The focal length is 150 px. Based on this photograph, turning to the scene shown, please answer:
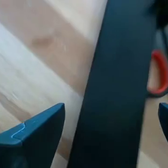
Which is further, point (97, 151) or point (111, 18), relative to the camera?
point (111, 18)

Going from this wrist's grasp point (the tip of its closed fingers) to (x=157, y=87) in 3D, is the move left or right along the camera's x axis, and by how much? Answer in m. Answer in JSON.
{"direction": "right", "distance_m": 0.049}

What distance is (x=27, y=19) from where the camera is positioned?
0.134 metres

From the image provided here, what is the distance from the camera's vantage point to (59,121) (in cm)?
9.5

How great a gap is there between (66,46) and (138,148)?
0.106m

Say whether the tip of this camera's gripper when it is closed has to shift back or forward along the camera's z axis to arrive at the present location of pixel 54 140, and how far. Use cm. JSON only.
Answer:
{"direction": "back", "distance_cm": 2.0}

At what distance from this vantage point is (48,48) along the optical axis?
5.21 inches

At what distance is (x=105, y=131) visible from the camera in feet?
0.388

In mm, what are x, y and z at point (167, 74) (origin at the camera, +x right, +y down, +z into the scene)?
(83, -9, 142)

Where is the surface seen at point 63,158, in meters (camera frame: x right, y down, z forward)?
(-0.015, 0.057, 0.116)

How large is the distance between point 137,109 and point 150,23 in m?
0.088

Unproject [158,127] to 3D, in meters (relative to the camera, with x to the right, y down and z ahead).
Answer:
(0.072, 0.042, 0.139)

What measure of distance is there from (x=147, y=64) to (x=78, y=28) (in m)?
0.073

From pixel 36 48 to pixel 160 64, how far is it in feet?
0.386

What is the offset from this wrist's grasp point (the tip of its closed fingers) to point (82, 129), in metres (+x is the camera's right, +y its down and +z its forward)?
(-0.023, 0.016, 0.009)

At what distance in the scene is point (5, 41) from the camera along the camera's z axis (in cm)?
12.6

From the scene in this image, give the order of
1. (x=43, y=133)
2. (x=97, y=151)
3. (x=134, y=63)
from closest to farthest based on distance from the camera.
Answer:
1. (x=43, y=133)
2. (x=97, y=151)
3. (x=134, y=63)

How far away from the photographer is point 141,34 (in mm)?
142

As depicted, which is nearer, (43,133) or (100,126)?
(43,133)

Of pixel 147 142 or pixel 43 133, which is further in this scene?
pixel 147 142

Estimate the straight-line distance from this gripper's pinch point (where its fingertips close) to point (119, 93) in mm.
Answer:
23

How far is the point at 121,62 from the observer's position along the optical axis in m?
0.133

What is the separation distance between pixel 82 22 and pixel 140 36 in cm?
5.8

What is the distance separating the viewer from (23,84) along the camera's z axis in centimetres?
12.2

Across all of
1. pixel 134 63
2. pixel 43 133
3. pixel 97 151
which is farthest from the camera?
pixel 134 63

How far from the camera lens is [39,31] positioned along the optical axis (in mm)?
134
